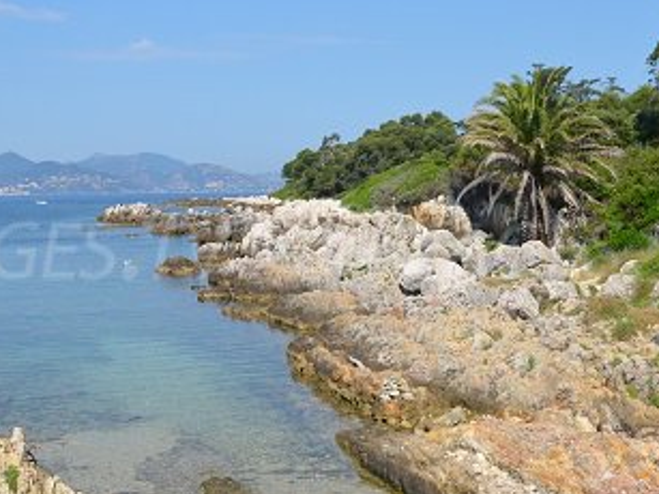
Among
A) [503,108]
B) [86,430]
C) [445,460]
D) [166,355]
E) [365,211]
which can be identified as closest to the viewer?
[445,460]

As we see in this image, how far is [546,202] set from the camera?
3908 centimetres

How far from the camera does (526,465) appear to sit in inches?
647

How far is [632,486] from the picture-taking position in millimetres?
15110

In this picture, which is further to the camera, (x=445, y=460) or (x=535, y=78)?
(x=535, y=78)

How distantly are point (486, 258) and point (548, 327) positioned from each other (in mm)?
11156

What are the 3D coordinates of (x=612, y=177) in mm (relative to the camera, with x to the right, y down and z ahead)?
(11845, -2907, 38971)

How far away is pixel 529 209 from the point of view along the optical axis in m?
40.3

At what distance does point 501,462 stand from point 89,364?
1860 cm

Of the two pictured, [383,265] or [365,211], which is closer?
[383,265]

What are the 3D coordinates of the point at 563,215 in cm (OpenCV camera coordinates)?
(985, -130, 3922)

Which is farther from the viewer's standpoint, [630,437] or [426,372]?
[426,372]

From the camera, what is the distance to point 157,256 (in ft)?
225

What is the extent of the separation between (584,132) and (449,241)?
7.30 metres

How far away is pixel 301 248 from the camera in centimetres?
4974

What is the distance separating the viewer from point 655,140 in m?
49.3

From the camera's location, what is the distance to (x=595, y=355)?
21884 mm

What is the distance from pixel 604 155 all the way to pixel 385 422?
2131 cm

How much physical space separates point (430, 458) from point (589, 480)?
10.2ft

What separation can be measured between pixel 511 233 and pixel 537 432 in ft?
84.5

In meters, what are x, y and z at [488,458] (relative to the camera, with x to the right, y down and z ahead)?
(2.92, 3.88, 16.98)

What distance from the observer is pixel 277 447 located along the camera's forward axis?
21313 millimetres

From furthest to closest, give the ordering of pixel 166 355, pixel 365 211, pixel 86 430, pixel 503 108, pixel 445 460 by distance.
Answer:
pixel 365 211
pixel 503 108
pixel 166 355
pixel 86 430
pixel 445 460
